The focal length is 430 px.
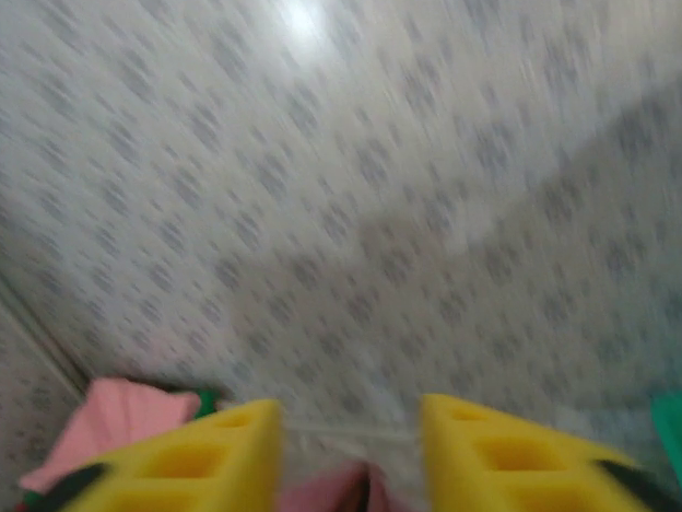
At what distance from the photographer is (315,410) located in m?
0.700

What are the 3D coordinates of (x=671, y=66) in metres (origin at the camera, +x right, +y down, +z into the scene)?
(0.253, -0.145, 0.320)

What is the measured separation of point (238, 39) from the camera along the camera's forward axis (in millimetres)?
397

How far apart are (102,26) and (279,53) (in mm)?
189

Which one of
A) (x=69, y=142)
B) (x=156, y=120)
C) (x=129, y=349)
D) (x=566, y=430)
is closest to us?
(x=156, y=120)

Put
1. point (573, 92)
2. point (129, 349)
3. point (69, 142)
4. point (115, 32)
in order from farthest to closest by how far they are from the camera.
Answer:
point (129, 349), point (69, 142), point (115, 32), point (573, 92)

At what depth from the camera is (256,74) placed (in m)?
0.411

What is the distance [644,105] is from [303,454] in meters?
0.610

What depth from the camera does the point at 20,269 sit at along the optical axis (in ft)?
2.292

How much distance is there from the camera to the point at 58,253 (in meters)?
0.648

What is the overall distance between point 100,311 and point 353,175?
518 millimetres

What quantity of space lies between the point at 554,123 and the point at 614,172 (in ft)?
0.235

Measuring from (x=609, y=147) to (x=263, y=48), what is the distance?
1.052ft

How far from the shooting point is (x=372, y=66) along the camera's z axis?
0.379 meters

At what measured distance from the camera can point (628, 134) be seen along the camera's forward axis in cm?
35.3

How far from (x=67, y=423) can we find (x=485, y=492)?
3.184 ft

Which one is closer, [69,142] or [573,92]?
[573,92]

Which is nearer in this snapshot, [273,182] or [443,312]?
[273,182]

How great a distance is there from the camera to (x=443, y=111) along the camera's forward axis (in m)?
0.383

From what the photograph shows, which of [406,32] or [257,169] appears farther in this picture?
[257,169]

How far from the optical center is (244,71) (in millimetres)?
413

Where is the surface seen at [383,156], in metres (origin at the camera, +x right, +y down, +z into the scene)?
(0.042, -0.098, 0.424)

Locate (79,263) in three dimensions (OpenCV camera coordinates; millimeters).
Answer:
(-398, 11, 648)
